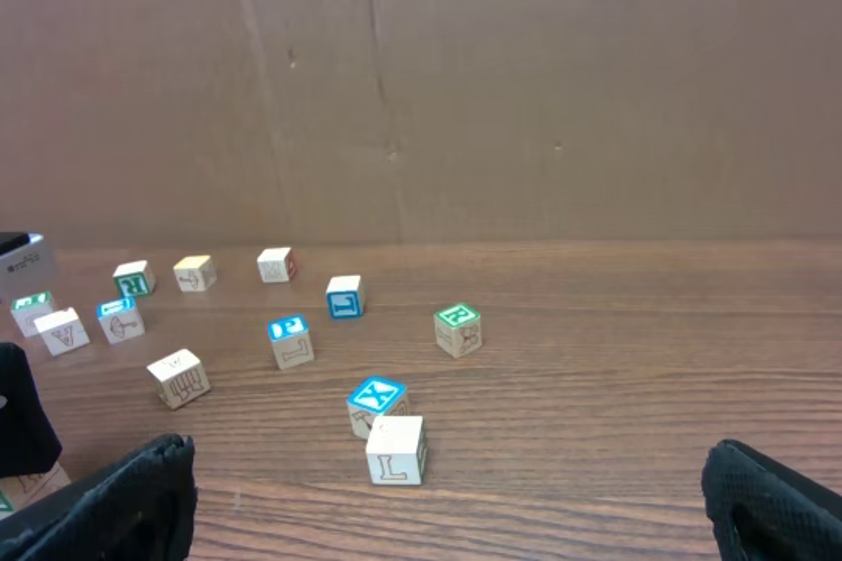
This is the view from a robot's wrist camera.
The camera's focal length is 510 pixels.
the pale wooden cube at (396, 443) depth (m) ... 0.299
side offset the pale wooden cube at (396, 443) (m; use signs: + is right) ... -0.040
